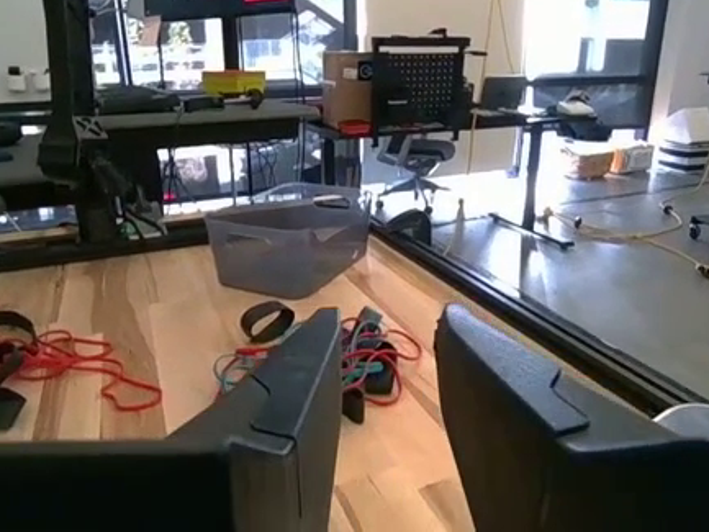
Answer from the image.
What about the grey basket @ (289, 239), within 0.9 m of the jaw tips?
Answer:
yep
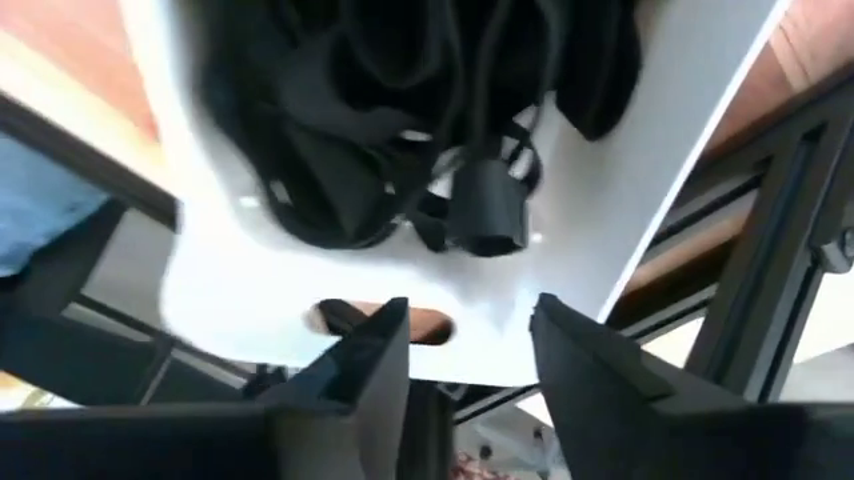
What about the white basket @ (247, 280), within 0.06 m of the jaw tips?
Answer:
nope
